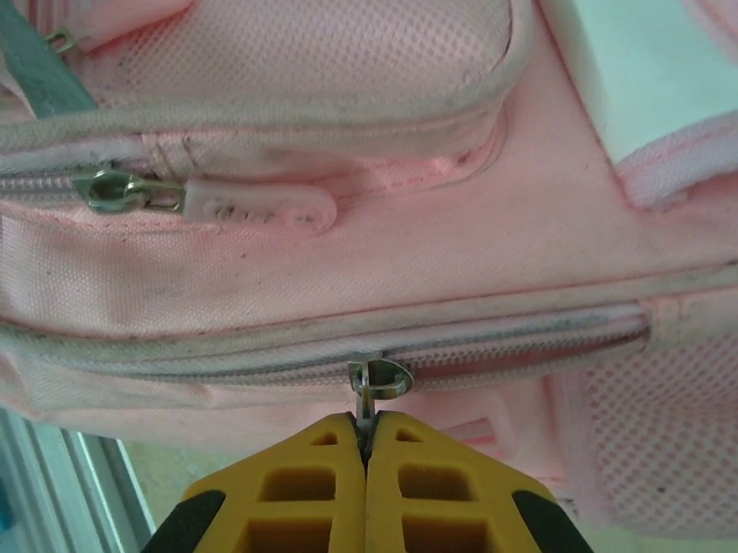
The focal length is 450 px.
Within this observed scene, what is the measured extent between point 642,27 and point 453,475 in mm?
107

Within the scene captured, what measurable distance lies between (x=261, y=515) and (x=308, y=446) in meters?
0.02

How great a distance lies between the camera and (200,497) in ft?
0.20

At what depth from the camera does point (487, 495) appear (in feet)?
0.20

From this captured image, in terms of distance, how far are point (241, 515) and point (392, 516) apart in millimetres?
20

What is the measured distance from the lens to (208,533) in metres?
0.05

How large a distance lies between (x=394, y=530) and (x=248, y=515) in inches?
0.75

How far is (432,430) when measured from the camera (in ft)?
0.27

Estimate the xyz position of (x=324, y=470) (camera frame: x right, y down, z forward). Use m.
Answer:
(-0.007, 0.031, 0.071)

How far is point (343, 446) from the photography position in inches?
2.99

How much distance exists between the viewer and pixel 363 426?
8.4 cm

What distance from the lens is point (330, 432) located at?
0.08m

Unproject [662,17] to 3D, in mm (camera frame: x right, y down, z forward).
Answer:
(67, -59, 102)

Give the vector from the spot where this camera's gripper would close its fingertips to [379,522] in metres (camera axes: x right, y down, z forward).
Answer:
(0.000, -0.004, -0.037)

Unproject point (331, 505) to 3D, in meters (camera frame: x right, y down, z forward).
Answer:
(-0.005, 0.031, 0.060)

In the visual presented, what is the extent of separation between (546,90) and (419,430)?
3.51 inches

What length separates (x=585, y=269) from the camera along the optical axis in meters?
0.11

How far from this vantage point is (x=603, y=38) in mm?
105
